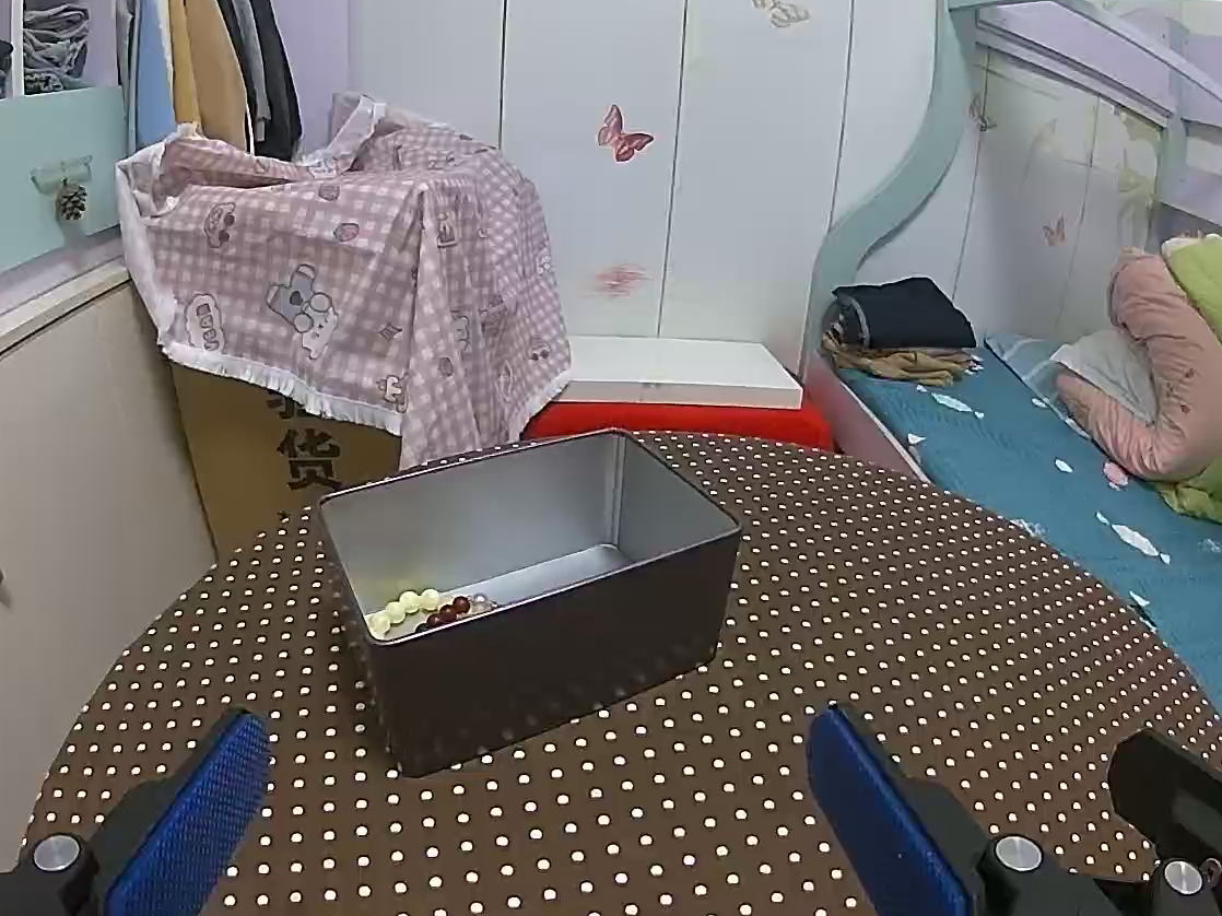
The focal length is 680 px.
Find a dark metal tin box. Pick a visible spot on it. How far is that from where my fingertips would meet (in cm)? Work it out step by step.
Where the fingertips would meet: pixel (544, 703), depth ≈ 13.1 cm
Dark metal tin box: pixel (496, 681), depth ≈ 22.1 cm
Ahead = object depth - fingertip depth = 22.1 - 13.1 = 9.0 cm
Right of the fingertips ≈ -1.6 cm
Down from the fingertips ≈ 1.7 cm
Straight-line distance = √(ahead² + right² + down²) = √(9.0² + (-1.6)² + 1.7²) = 9.3 cm
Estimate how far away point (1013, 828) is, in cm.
19.5
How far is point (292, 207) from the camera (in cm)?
75.9
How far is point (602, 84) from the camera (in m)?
1.278
